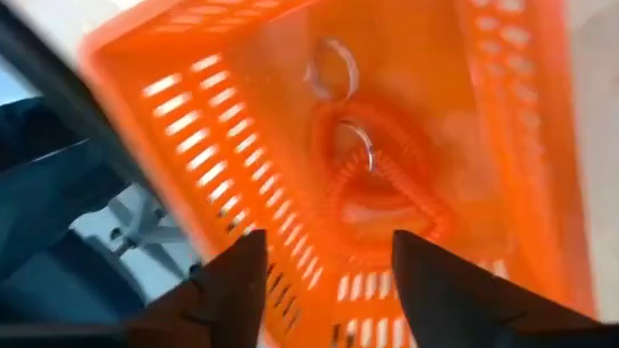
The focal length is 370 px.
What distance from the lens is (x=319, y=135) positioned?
0.511 ft

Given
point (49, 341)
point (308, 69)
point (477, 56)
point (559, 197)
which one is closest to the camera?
point (49, 341)

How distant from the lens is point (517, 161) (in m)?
0.125

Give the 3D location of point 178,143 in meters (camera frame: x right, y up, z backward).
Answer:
(-0.045, 0.010, -0.125)

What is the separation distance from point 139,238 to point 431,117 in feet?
4.345

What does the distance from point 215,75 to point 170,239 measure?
4.111 feet

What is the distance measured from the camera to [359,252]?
0.179 meters

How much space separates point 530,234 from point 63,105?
22.2 cm

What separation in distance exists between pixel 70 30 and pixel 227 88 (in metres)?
0.087

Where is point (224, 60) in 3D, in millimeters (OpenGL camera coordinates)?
(-34, 45, -146)

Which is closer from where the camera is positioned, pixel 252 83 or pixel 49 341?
pixel 49 341

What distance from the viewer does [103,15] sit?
15.9cm

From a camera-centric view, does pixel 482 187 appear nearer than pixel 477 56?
No

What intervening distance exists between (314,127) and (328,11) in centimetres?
4.5

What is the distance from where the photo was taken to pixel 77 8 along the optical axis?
0.161 m

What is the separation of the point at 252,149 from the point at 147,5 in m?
0.074

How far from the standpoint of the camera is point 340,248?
7.11 inches

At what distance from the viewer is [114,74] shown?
0.107 meters

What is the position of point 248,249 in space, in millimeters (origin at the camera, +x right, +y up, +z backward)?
(-15, -18, -88)

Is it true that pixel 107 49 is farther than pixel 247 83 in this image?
No

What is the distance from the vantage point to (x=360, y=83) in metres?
0.141

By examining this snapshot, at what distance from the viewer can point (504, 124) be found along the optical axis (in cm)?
12.5

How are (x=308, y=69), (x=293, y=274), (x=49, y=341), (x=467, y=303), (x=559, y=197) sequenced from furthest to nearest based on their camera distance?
(x=293, y=274)
(x=308, y=69)
(x=559, y=197)
(x=467, y=303)
(x=49, y=341)
